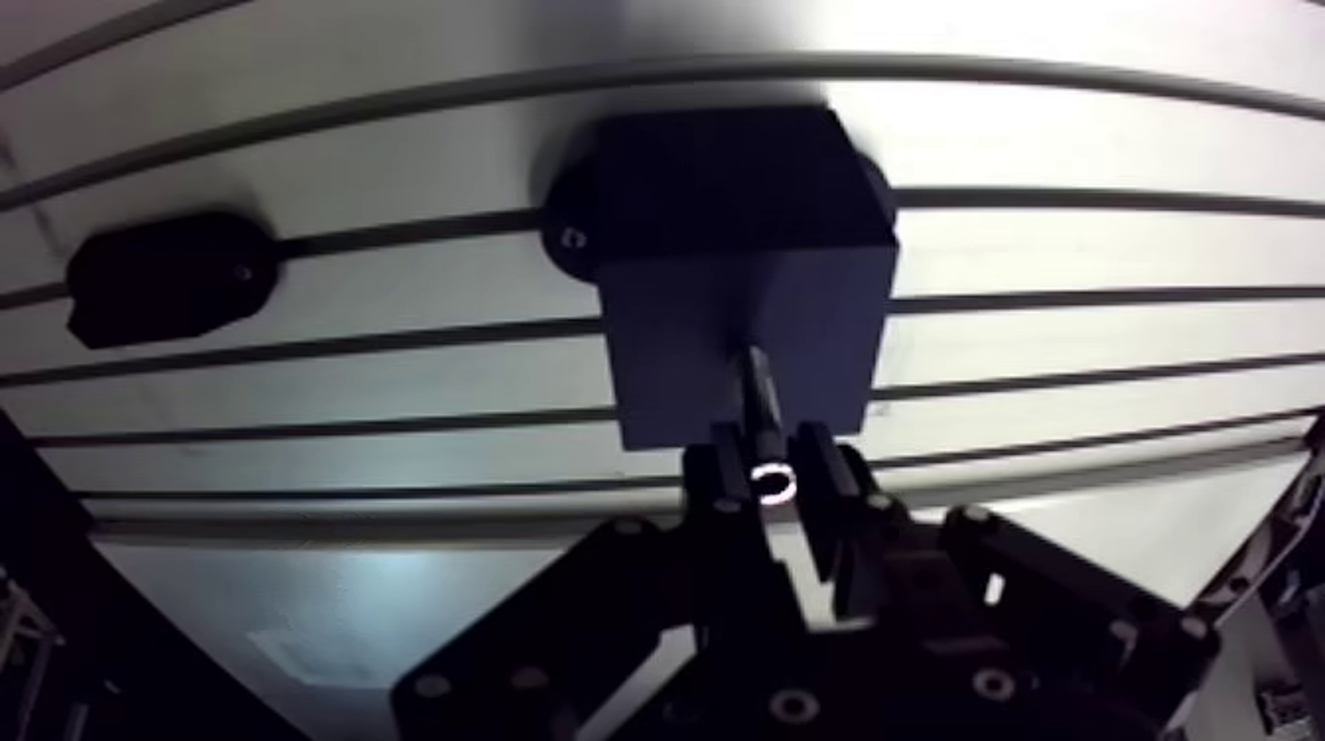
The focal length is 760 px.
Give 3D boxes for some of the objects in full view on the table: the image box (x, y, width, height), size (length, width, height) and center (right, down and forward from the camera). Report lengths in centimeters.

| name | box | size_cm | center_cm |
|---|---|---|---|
| black plastic part | [67, 213, 215, 136] | [9.6, 3.9, 3.3] | [-18.8, -3.4, 24.0] |

